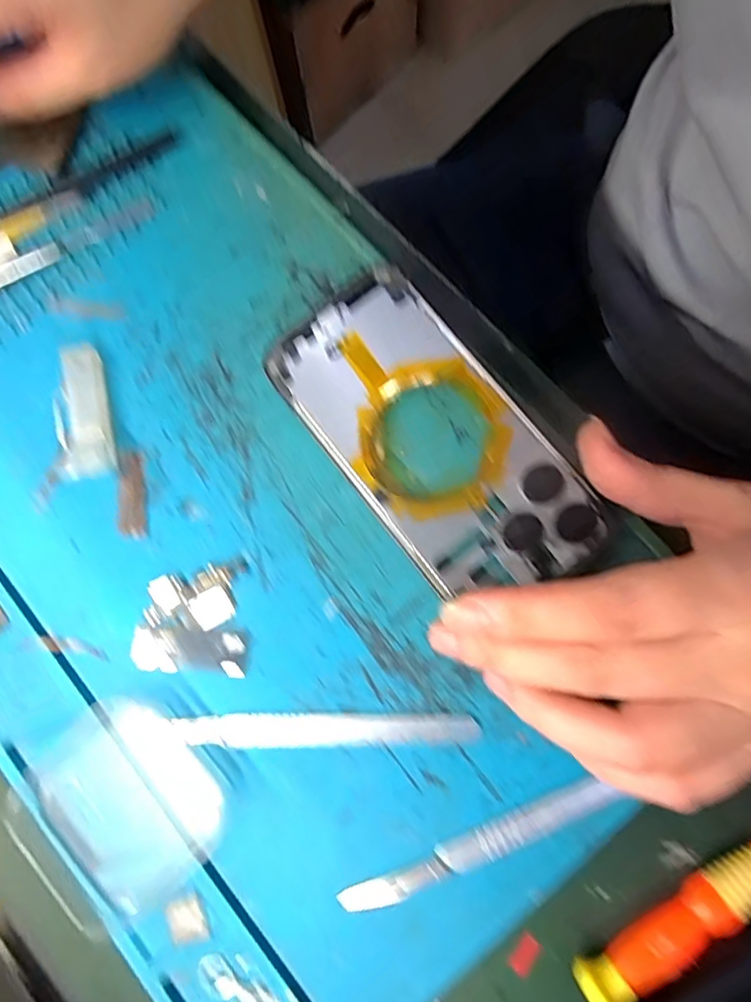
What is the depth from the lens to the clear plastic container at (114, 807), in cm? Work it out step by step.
Edges: (64, 729), (185, 883)
True span parallel to the image plane ≈ 7.1 cm
Span in the image = √((185 − 64)² + (883 − 729)²) = 196 px
Focal length ≈ 560 px
Distance from the camera = focal length × true span ÷ span in the image = 560 × 7.1 ÷ 196 = 20.3 cm
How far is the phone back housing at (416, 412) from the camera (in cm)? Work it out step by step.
Edges: (342, 293), (568, 577)
True span parallel to the image plane ≈ 14.4 cm
Span in the image = √((568 − 342)² + (577 − 293)²) = 363 px
Distance from the camera = focal length × true span ÷ span in the image = 560 × 14.4 ÷ 363 = 22.2 cm
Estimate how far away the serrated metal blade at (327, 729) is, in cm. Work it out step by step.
Edges: (177, 731), (481, 731)
True span parallel to the image plane ≈ 11.5 cm
Span in the image = 481 − 177 = 304 px
Distance from the camera = focal length × true span ÷ span in the image = 560 × 11.5 ÷ 304 = 21.2 cm
